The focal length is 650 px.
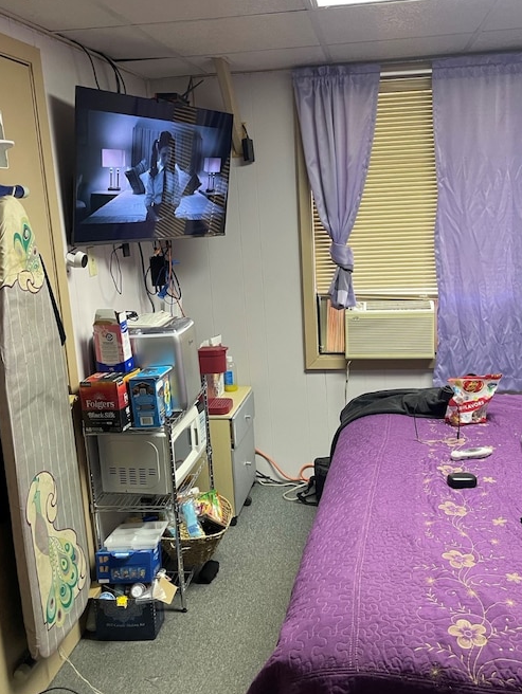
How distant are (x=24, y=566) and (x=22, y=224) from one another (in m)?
1.11

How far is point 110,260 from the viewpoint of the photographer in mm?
3191

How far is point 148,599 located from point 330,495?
91 cm

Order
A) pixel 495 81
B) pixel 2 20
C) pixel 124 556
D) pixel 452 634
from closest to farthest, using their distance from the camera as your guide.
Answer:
pixel 452 634
pixel 2 20
pixel 124 556
pixel 495 81

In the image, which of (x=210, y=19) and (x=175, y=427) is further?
(x=175, y=427)

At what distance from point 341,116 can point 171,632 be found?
2613mm

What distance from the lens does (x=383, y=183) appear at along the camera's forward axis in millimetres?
3555

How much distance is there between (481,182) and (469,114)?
350mm

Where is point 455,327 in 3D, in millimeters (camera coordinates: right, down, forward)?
(1048, -106, 3535)

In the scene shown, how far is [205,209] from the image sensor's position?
3.38 m

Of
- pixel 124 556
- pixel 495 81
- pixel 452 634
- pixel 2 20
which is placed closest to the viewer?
pixel 452 634

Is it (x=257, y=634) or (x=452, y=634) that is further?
(x=257, y=634)

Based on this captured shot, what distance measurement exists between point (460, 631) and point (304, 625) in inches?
14.2

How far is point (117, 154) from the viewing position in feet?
8.69

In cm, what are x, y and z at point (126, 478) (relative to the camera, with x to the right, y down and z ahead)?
(-57, 55, 275)

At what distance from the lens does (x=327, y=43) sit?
2958mm

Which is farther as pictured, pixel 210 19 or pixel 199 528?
pixel 199 528

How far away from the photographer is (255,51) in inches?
119

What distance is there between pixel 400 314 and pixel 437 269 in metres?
0.31

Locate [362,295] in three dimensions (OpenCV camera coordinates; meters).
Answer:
(0.57, -0.29, 3.70)

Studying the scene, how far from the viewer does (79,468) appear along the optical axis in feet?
8.81

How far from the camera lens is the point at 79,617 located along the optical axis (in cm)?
261

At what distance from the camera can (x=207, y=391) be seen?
360cm
